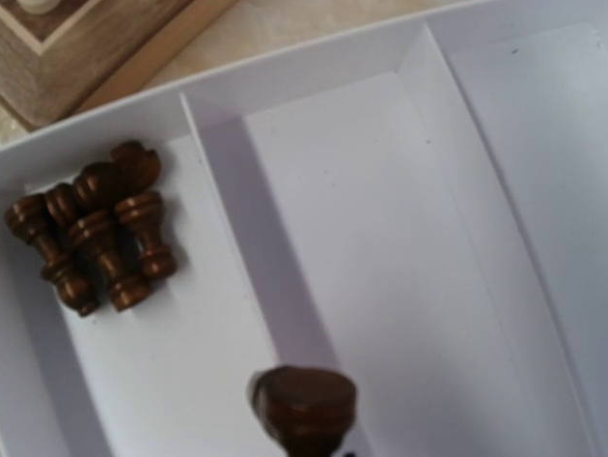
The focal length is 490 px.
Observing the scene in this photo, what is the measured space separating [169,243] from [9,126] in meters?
0.077

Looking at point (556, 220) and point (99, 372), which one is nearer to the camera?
point (99, 372)

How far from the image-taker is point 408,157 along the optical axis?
17.5cm

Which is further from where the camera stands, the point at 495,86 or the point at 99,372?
the point at 495,86

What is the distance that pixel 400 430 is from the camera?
6.30 inches

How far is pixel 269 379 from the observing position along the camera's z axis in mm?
86

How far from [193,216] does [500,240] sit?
10.3cm

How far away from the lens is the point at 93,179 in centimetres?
14.7

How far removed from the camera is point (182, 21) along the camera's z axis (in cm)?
15.9

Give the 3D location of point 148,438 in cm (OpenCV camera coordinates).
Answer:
(-5.2, 7.0, 15.2)

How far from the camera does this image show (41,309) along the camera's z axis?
154 mm

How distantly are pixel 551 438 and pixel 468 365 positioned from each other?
41 millimetres

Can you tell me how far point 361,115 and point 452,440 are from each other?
120 millimetres

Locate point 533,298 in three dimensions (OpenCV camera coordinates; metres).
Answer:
(0.071, 0.022, 0.144)

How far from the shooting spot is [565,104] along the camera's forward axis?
0.184 meters

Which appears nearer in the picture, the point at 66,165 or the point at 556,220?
the point at 66,165

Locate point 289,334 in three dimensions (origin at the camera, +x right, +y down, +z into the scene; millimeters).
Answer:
(-5, 35, 162)

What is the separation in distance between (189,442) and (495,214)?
0.411 ft

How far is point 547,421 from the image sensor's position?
15.6cm

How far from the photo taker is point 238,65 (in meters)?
0.137

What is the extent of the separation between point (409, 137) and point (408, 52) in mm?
30
